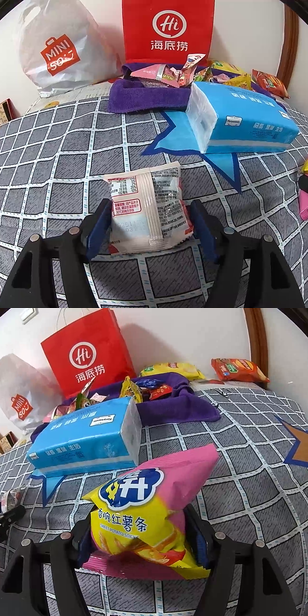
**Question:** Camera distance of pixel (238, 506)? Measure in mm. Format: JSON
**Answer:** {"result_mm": 111}

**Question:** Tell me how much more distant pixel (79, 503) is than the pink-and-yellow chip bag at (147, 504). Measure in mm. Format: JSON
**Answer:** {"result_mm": 70}

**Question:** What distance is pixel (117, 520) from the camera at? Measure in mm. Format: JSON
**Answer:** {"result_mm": 70}

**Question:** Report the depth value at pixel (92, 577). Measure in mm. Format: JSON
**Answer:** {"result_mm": 82}

